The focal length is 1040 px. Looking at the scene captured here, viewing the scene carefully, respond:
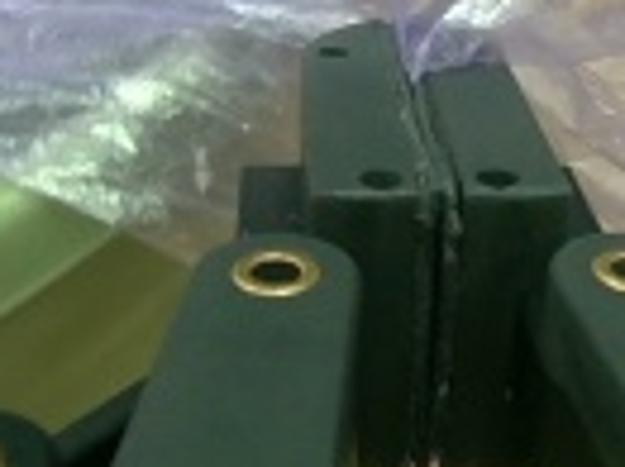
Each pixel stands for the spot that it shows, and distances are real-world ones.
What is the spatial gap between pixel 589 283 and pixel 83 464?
0.120ft

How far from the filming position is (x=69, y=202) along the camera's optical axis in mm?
96

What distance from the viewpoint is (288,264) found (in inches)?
3.05

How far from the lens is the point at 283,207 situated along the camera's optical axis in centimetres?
9.0

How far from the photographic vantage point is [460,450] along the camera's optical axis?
9.2cm

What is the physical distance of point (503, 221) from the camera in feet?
0.28

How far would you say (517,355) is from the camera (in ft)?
0.28

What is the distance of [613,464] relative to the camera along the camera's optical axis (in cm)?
6.8

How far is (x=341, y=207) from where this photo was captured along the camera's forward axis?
8.3 cm

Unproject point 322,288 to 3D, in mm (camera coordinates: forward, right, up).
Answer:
(74, 1, -4)

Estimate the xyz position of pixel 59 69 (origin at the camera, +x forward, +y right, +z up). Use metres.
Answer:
(0.101, -0.025, 0.016)

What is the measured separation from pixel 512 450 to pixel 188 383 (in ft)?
0.12

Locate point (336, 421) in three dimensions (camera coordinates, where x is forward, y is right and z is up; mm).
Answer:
(62, 1, -11)

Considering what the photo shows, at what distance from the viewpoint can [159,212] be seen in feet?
0.32
